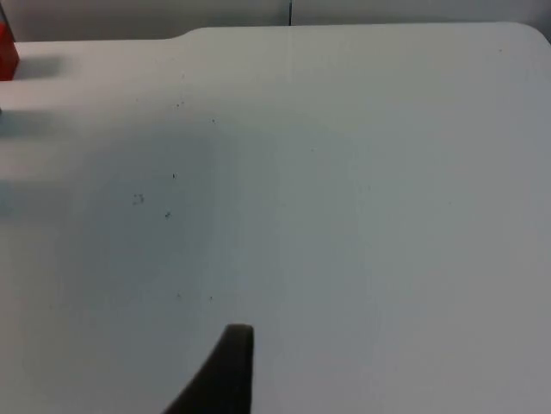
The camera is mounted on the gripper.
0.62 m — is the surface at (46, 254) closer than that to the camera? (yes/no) yes
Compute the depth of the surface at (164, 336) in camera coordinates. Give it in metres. 0.425 m
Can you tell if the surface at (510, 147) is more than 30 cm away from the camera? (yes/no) yes
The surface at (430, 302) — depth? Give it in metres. 0.452 m
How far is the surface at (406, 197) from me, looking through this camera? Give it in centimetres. 53.3 cm
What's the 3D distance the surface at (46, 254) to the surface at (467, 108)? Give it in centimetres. 49.0 cm
